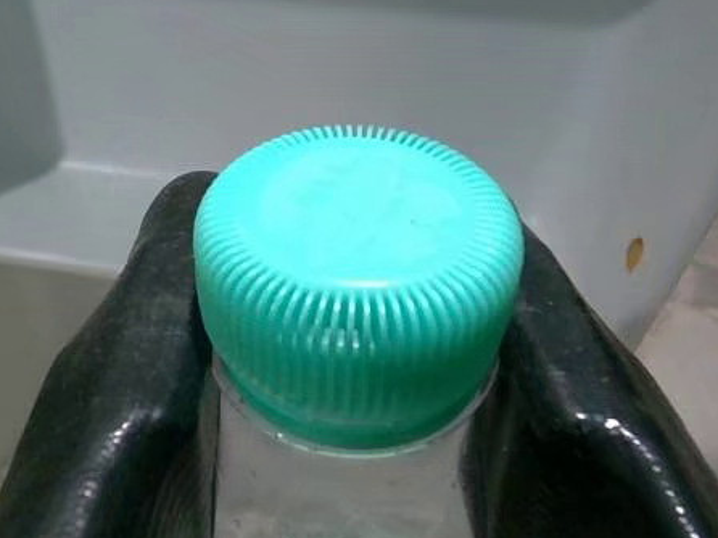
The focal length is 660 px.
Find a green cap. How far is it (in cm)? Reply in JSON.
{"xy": [358, 250], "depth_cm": 6.1}
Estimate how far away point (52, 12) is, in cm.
30.2
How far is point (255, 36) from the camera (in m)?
0.284
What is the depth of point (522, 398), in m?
0.062
